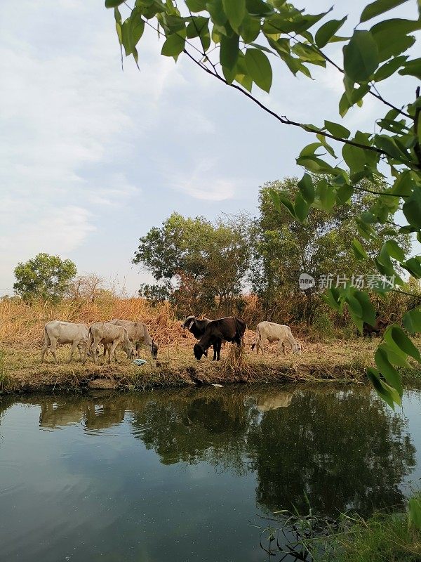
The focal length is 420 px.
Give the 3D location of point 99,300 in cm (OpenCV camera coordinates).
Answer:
(-314, 54, 1181)

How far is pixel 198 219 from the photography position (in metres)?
16.5

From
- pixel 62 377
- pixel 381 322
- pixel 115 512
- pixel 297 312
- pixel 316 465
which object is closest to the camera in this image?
pixel 115 512

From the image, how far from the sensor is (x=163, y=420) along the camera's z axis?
508 centimetres

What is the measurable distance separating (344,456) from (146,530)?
2105mm

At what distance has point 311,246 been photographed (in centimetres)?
1249

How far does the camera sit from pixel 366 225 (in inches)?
26.8

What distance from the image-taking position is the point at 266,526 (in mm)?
2877

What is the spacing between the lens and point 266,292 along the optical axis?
42.4 ft

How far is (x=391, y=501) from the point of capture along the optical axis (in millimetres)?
3178

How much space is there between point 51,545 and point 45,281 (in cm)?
1902

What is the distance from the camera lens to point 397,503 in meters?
3.14

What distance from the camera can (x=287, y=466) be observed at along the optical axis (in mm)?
3836

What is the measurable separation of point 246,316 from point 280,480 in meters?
9.63

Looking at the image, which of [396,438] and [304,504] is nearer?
[304,504]

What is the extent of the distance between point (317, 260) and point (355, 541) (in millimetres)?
10249

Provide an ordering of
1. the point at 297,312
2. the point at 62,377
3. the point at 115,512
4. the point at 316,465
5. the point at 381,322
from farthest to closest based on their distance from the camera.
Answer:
the point at 297,312, the point at 381,322, the point at 62,377, the point at 316,465, the point at 115,512

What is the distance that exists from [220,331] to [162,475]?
453cm

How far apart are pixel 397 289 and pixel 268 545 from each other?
2652 millimetres

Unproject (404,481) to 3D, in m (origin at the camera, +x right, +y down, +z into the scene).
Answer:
(1.61, 1.66, 3.47)

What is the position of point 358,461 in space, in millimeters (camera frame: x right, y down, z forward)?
(1387, 1689, 3916)

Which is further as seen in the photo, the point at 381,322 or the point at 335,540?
the point at 381,322

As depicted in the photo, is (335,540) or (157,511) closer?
(335,540)
